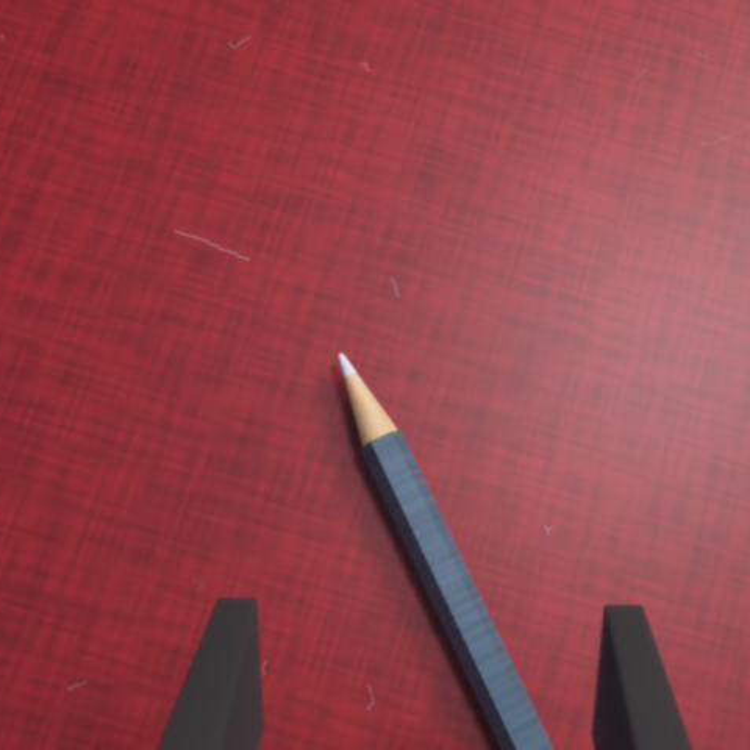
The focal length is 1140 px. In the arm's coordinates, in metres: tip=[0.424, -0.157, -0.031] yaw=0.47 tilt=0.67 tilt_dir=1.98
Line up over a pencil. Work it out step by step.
Pencil: pixel (444, 574)
Going straight down, the gripper lands at: (416, 663)
Offset right in the image ≈ 0.005 m
Offset up in the image ≈ 0.016 m
Image right, in the arm's axes = (cos(yaw), sin(yaw)) = (cos(0.47), sin(0.47)) = (0.892, 0.453)
Image up, in the arm's axes = (-sin(yaw), cos(yaw)) = (-0.453, 0.892)
Move = offset right × image right + offset up × image up = 0.005 × (0.892, 0.453) + 0.016 × (-0.453, 0.892) = (-0.003, 0.017) m
New position = tip + move = (0.424, -0.157) + (-0.003, 0.017) = (0.421, -0.140) m
Distance to move = √((-0.003)² + 0.017²) = 0.017 m
Lined up before the move (within 0.02 m)? 0.017 < 0.02, so yes
